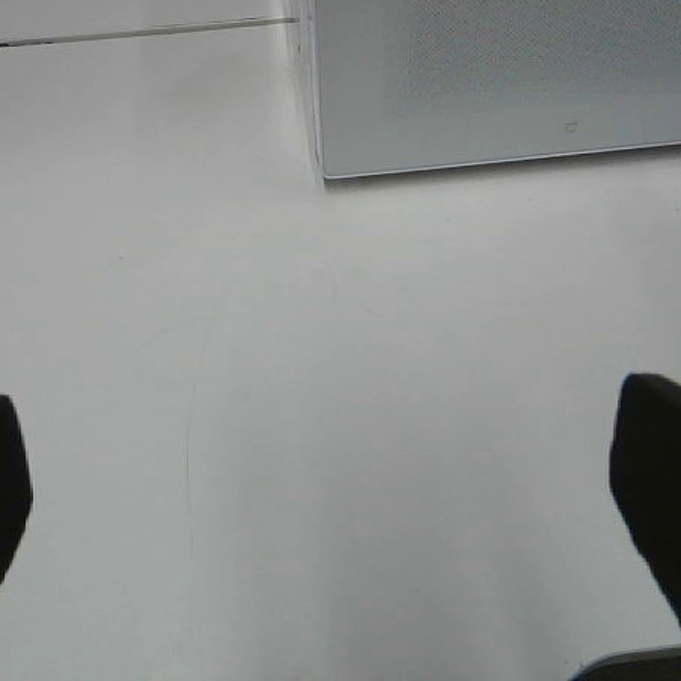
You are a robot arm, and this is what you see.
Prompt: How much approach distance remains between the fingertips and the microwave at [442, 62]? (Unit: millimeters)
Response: Close to 382 millimeters.

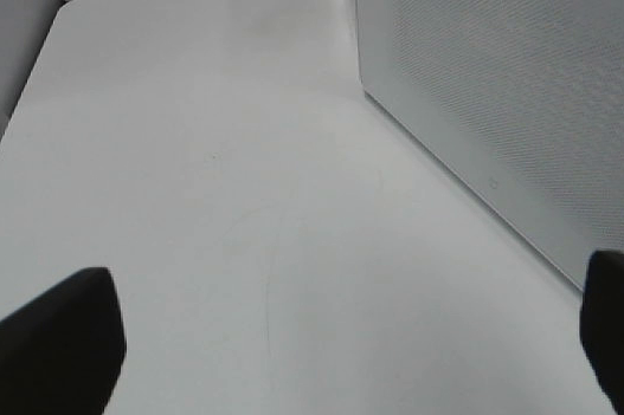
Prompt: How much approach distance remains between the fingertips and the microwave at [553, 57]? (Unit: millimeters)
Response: Close to 221 millimeters.

